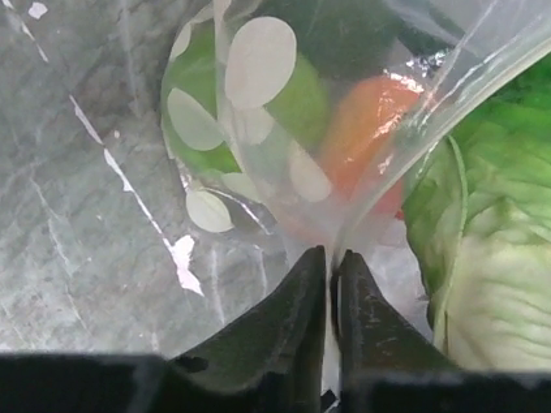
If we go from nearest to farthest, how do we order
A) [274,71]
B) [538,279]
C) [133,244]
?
[538,279]
[274,71]
[133,244]

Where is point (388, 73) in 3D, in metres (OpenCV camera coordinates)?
(0.031, -0.036, 0.150)

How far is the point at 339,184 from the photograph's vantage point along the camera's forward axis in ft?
0.498

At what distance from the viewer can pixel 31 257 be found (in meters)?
0.262

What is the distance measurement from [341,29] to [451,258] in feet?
0.268

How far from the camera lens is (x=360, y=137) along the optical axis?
149 mm

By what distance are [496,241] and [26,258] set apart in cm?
21.4

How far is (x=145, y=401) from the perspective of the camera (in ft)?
0.112

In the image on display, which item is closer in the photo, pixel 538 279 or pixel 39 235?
pixel 538 279

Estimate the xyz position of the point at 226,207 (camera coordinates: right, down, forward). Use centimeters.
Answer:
(-2.3, 0.1, 28.5)

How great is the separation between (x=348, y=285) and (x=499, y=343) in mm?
31

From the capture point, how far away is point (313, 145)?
0.161 metres

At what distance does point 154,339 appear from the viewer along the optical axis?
292 millimetres

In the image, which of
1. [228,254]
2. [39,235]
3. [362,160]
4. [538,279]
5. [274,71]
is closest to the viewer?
[538,279]

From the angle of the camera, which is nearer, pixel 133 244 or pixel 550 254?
pixel 550 254

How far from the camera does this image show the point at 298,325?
9.3 centimetres

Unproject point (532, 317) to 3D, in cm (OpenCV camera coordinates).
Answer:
(4.8, 2.1, 10.1)

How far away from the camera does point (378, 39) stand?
156 mm

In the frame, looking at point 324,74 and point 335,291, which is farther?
point 324,74

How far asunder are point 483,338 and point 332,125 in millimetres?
75

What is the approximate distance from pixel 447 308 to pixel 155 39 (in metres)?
0.217

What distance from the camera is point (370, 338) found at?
3.40 inches

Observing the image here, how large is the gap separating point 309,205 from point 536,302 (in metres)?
0.073
